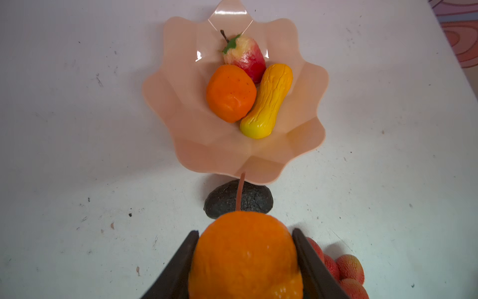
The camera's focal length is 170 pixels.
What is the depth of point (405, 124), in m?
0.35
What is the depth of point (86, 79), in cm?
25.4
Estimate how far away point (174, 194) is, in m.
0.24
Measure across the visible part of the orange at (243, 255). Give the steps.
Actual span ≈ 4.8 cm
Opposite edges: (193, 255), (296, 255)
Span in the image = 296 − 193 = 103 px
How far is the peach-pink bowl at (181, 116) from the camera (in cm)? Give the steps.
Actual span ≈ 23.1 cm
Opposite edges: (200, 23), (283, 169)
Span in the image = √((283 − 200)² + (169 − 23)²) = 168 px
Depth = focal length × actual span / span in the image = 170 × 23.1 / 168 = 23.4 cm
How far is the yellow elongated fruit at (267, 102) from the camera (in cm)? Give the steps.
Actual span ≈ 11.7 cm
Opposite edges: (251, 137), (286, 64)
Span in the image = √((286 − 251)² + (137 − 64)²) = 81 px
Depth = focal length × actual span / span in the image = 170 × 11.7 / 81 = 24.6 cm
